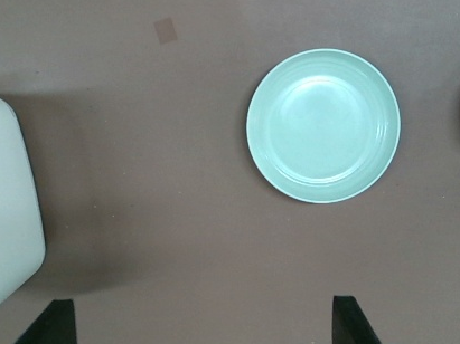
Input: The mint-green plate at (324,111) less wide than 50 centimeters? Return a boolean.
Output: true
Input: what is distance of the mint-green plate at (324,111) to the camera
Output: around 57.5 centimeters
